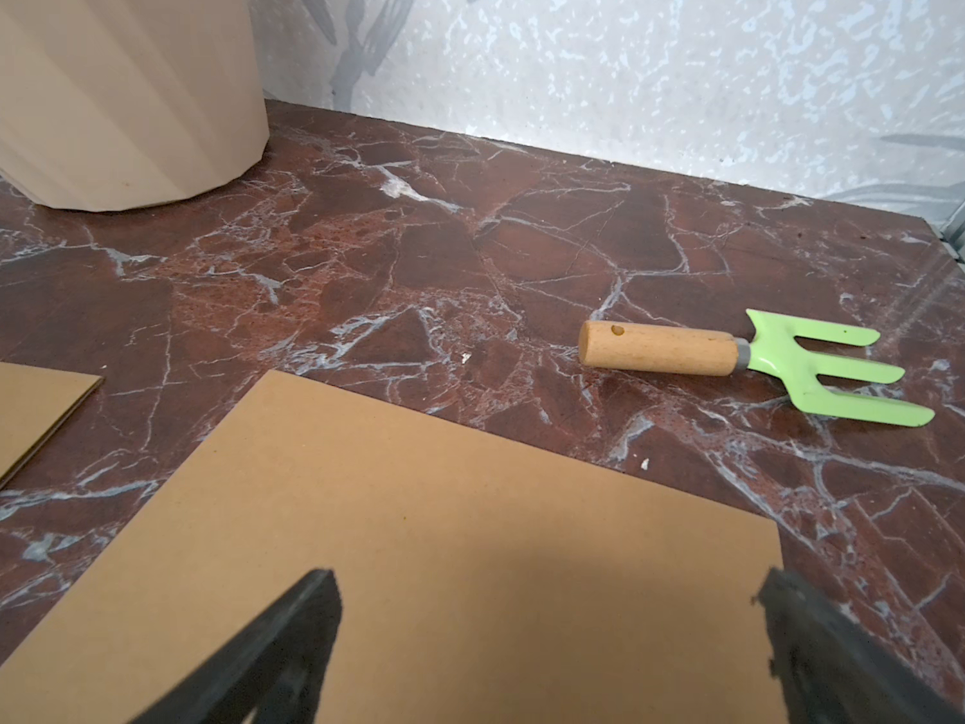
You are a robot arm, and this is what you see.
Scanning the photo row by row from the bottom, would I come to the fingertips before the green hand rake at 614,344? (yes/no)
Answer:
yes
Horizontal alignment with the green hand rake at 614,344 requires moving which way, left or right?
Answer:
right
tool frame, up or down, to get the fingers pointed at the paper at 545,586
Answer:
down
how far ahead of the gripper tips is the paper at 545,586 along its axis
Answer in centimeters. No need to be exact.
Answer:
4 cm
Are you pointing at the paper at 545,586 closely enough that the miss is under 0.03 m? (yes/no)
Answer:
no
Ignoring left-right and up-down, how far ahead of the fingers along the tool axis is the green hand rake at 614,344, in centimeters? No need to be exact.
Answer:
13 cm
